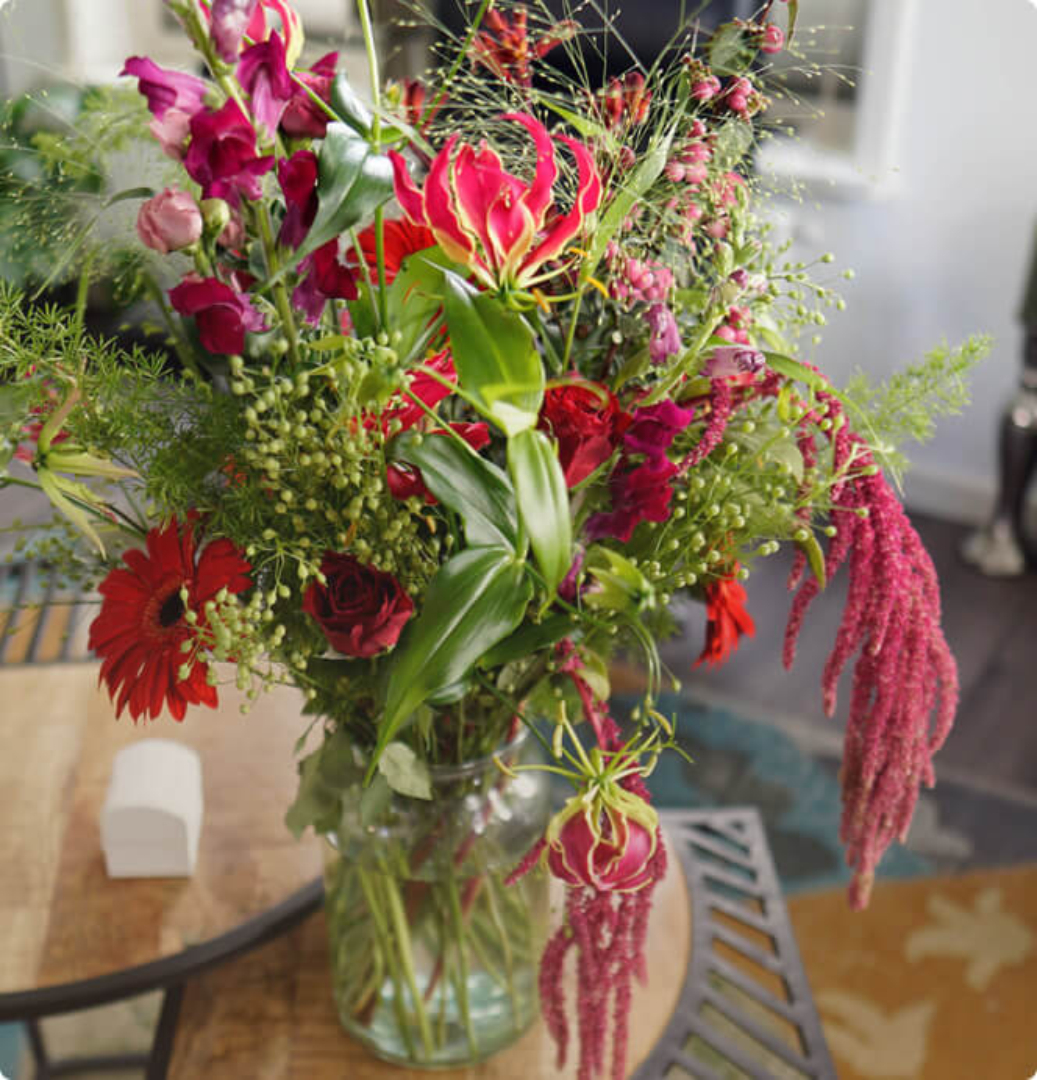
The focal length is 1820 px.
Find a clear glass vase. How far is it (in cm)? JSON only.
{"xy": [441, 915], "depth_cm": 112.1}
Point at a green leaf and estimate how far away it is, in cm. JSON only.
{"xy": [452, 630], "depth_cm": 86.8}
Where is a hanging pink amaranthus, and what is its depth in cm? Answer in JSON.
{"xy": [883, 657], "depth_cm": 93.9}
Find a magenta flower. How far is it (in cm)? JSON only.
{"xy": [498, 205], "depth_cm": 83.6}
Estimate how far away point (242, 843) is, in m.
1.353
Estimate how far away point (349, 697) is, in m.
1.047
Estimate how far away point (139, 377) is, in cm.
95.2
